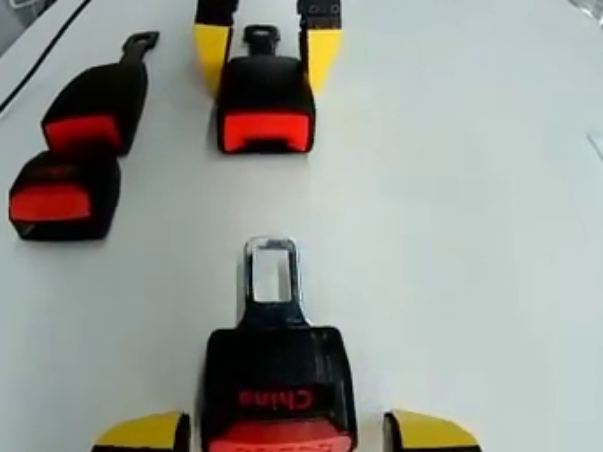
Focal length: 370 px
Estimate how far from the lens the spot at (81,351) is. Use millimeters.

125 millimeters

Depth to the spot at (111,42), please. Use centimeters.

27.2 centimeters

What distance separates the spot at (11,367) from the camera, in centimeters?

11.3 centimeters

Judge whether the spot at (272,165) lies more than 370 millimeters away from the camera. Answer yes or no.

no

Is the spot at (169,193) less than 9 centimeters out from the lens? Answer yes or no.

no

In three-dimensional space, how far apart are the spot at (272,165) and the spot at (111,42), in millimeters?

216 millimeters

